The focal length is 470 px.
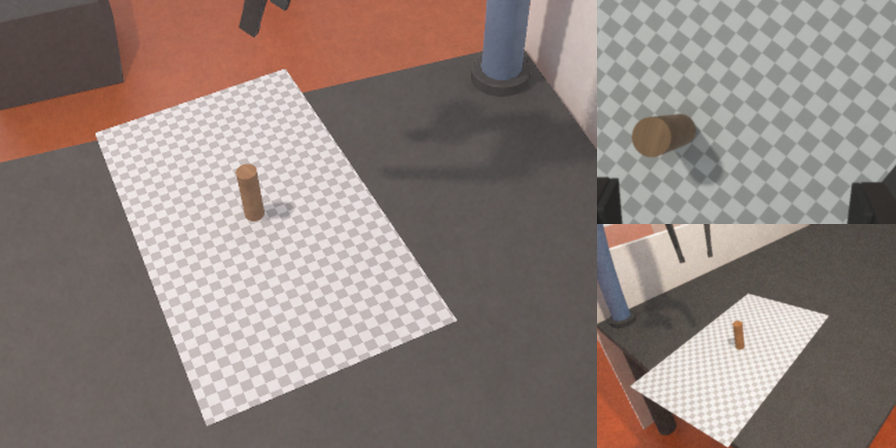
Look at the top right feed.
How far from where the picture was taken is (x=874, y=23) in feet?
1.276

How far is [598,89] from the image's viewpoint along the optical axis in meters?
0.413

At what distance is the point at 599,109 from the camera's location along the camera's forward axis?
413 mm

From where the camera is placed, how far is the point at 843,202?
394 millimetres

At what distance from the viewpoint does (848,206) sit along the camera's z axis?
39.4cm

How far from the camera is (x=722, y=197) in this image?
0.404 metres

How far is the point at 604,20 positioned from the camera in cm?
41.1

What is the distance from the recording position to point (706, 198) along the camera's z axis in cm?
40.5
